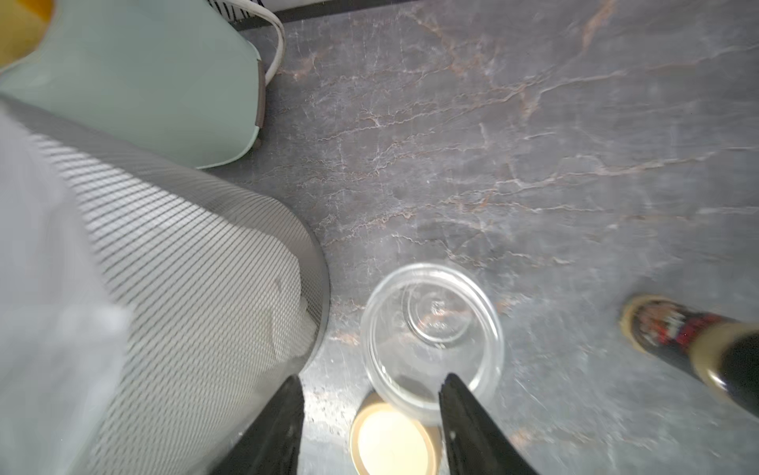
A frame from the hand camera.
forward gap from the fingertips along the gripper's pointing direction to the tan lid = 7 cm.
left or right from the jaws to the tan lid = Right.
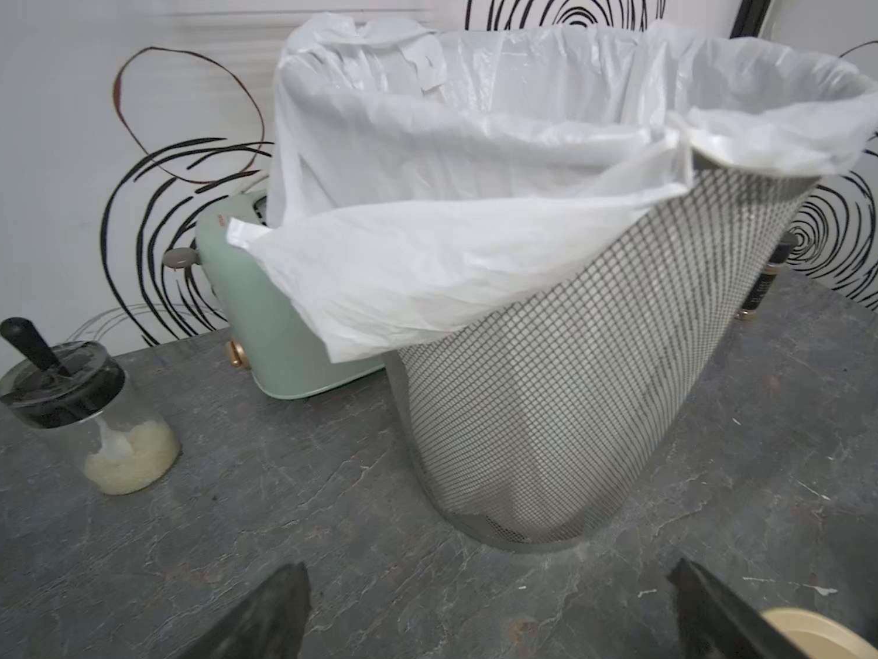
forward gap from the fingertips along the gripper's pointing direction to the lid at (51, 399) = 16 cm.
left or right from the jaws to the lid at (51, 399) = Left.
